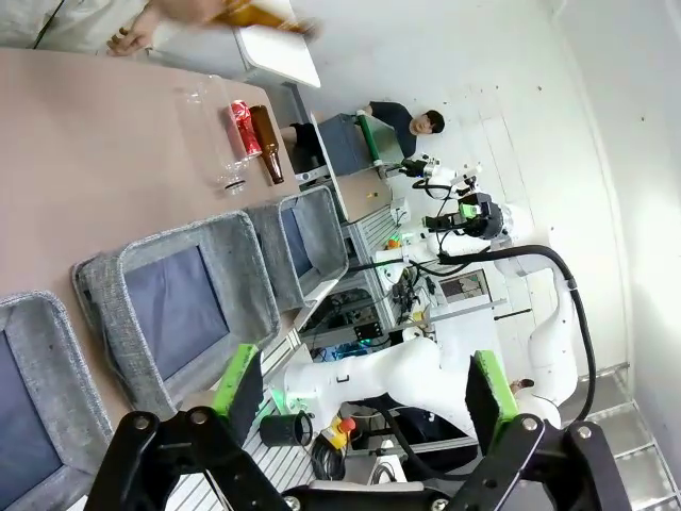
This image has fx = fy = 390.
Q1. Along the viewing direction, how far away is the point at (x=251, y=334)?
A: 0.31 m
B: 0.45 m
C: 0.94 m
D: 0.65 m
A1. D

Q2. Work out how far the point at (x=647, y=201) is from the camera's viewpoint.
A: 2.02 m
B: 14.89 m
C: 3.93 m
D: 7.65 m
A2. A

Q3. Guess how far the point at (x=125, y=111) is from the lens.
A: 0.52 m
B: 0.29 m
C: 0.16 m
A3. A

